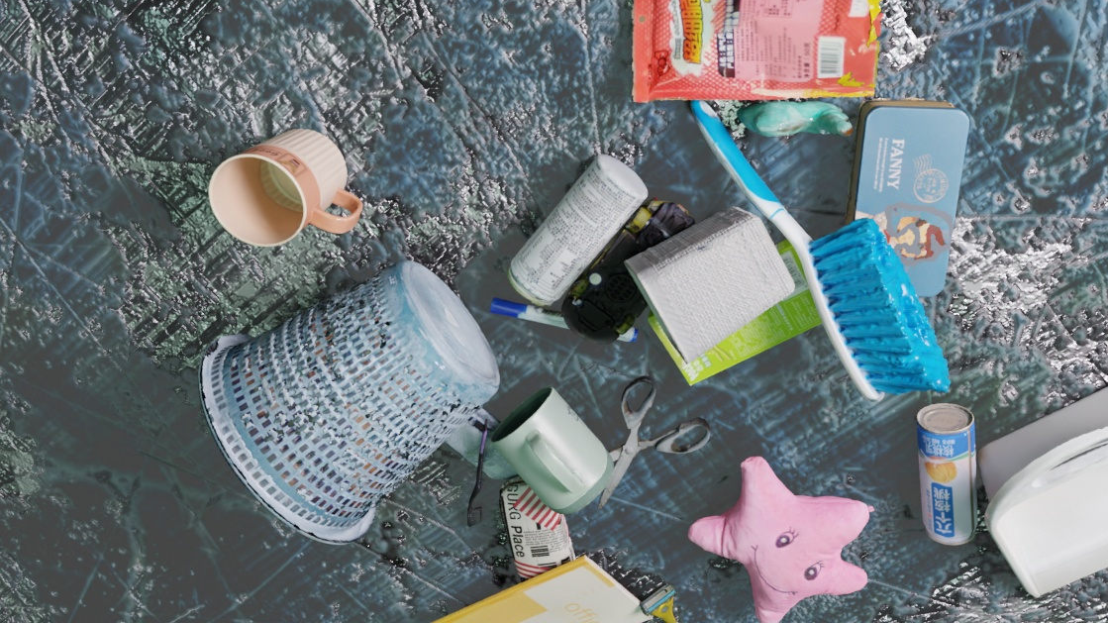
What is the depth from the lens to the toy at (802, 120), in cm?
77.1
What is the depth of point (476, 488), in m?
0.932
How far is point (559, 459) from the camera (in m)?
0.850
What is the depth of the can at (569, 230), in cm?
83.3
